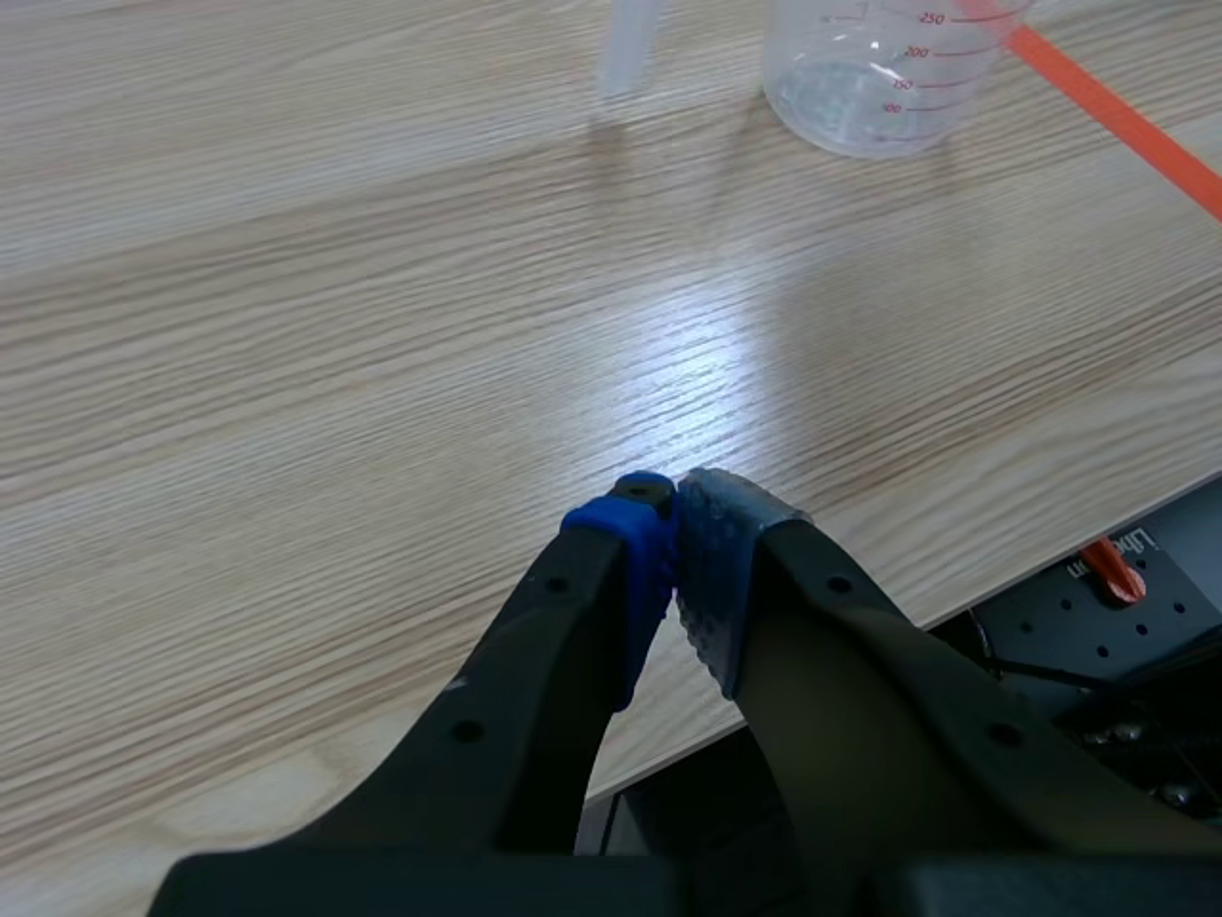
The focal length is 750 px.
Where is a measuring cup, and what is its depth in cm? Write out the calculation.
Position in the image: (867, 77)
Edge pixels: (764, 79), (982, 79)
Size in pixels = 982 - 764 = 218 px
Physical size: about 7.1 cm
Distance from the camera = focal length * physical size / size in pixels = 750 * 7.1 / 218 = 24.4 cm
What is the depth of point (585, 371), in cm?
21.6
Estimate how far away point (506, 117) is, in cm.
27.0
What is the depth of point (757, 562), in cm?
9.7
